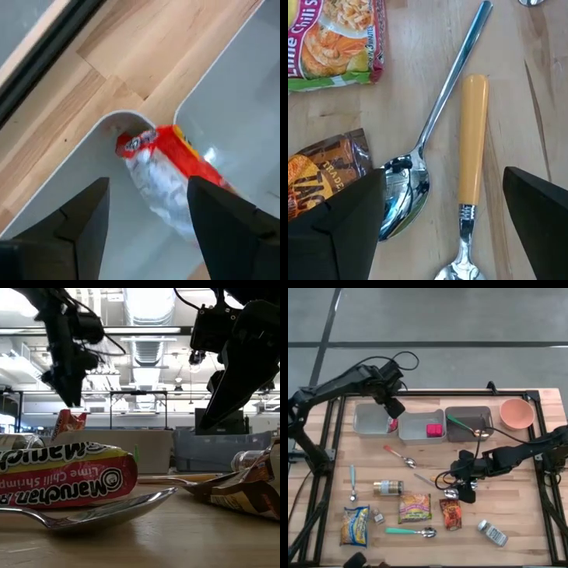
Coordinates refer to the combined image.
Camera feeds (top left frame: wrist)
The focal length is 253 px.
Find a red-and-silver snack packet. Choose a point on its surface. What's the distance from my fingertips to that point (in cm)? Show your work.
Where the fingertips would meet: pixel (150, 186), depth ≈ 11.0 cm
Red-and-silver snack packet: pixel (165, 167), depth ≈ 13.5 cm
Ahead = object depth − fingertip depth = 13.5 − 11.0 = 2.5 cm
Right of the fingertips ≈ 1.1 cm
Down from the fingertips ≈ -0.6 cm
Distance = √(ahead² + right² + down²) = √(2.5² + 1.1² + (-0.6)²) = 2.8 cm
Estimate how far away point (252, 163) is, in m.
0.25
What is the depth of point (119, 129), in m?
0.25
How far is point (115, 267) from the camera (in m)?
0.27
